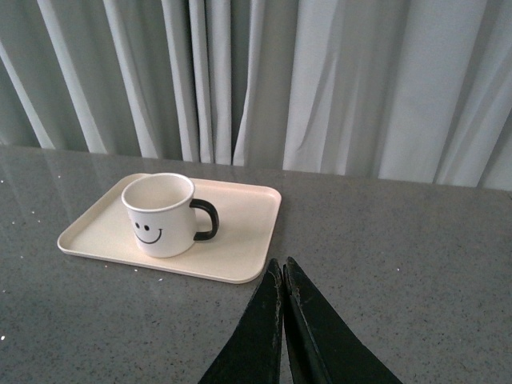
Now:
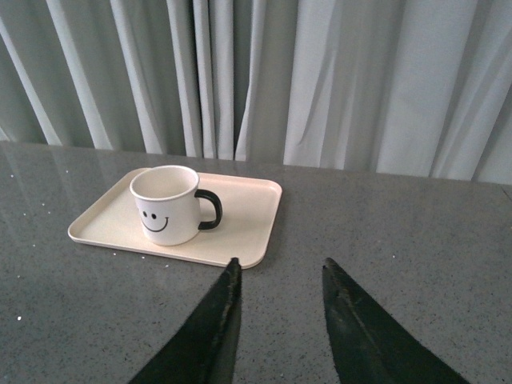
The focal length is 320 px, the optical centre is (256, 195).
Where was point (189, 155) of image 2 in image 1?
[185, 160]
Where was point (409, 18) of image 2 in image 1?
[414, 19]
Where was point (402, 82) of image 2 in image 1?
[406, 85]
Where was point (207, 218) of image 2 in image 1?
[203, 228]
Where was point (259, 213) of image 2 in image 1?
[258, 222]
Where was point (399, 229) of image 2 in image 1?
[403, 239]
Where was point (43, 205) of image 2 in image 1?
[33, 213]
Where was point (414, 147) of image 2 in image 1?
[417, 153]
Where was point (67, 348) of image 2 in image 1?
[52, 372]
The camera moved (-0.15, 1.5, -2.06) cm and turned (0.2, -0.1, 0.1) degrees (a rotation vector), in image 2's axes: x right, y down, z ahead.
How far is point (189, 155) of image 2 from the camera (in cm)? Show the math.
In image 1: (185, 160)
Lens distortion: small
With the camera's turn undone = (185, 160) rotated by (-0.2, 0.1, -0.1) degrees = (186, 161)
Disparity in y = 161 - 155 = 6 px, too small to triangulate
Depth by eye ≈ 72.9 cm
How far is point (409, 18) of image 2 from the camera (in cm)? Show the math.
In image 1: (414, 19)
Lens distortion: small
With the camera's turn undone = (414, 19) rotated by (-0.2, 0.1, -0.1) degrees = (414, 20)
Disparity in x = 414 - 409 = 5 px, too small to triangulate
Depth by eye ≈ 49.4 cm
